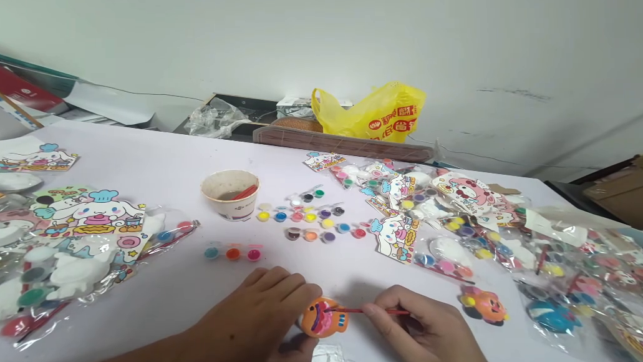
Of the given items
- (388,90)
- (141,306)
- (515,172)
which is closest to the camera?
(141,306)

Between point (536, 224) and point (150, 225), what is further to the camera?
point (536, 224)

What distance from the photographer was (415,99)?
56.5cm

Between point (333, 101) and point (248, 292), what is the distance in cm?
60.7

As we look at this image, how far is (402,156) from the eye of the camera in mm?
506

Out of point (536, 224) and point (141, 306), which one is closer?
point (141, 306)

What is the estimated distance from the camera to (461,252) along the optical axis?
1.058 feet

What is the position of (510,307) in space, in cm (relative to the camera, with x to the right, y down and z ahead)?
(25.0, 22.3, 29.4)

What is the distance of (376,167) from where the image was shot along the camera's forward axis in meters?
0.448

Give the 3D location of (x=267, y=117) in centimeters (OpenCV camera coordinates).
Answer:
(-23.1, -35.7, 80.4)

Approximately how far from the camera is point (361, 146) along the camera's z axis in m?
0.453

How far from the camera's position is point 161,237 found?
0.753 ft

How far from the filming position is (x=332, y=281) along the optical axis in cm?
25.4

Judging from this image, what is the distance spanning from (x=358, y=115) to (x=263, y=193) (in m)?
0.394

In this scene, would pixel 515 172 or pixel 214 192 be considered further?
pixel 515 172

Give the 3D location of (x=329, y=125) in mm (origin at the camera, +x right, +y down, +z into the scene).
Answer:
(21, -212, 566)

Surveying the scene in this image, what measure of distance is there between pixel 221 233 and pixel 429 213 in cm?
33.5

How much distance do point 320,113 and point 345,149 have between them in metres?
0.207

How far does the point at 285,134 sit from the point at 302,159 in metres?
0.081

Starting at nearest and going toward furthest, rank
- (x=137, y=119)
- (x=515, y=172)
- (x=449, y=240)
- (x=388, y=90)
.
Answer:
1. (x=449, y=240)
2. (x=388, y=90)
3. (x=137, y=119)
4. (x=515, y=172)

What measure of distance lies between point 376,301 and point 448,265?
0.164 m

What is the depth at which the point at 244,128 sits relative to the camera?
25.62 inches

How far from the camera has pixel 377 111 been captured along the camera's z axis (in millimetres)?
557
